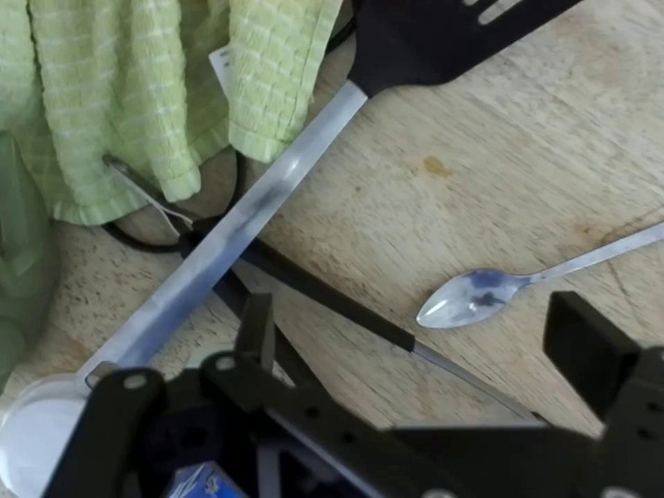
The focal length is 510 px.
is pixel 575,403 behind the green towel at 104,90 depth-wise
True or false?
True.
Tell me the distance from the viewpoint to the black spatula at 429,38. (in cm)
Around 23.5 cm.
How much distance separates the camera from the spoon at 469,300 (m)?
Around 0.255 m.
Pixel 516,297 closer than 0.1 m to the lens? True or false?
False.
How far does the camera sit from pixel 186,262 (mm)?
Around 234 mm.
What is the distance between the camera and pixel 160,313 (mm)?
Around 241 mm.
